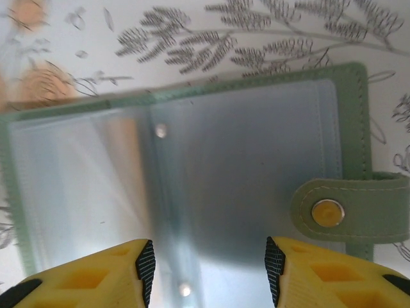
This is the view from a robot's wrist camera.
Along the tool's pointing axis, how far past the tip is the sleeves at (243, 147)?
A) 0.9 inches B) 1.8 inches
A) 0.9 inches
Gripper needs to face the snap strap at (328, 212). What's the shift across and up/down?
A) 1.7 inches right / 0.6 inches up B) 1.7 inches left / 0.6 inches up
A) 1.7 inches right / 0.6 inches up
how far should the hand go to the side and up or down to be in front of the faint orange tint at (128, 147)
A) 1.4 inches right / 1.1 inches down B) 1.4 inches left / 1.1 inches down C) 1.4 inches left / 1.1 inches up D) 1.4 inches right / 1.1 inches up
C) 1.4 inches left / 1.1 inches up
